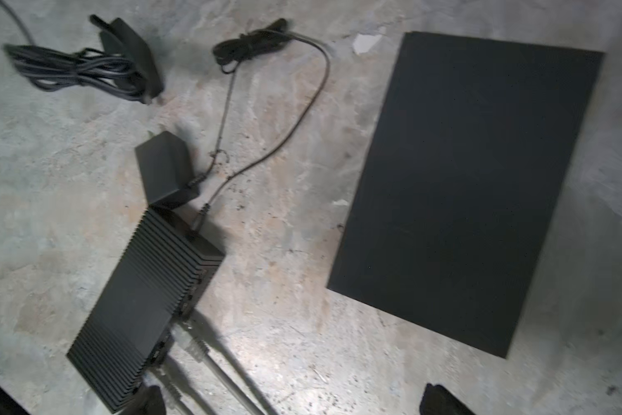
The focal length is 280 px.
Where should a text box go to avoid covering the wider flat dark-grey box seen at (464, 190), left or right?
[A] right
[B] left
[B] left
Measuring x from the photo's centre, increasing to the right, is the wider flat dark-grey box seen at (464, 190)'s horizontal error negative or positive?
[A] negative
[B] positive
[B] positive
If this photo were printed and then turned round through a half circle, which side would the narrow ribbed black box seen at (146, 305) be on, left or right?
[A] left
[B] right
[B] right
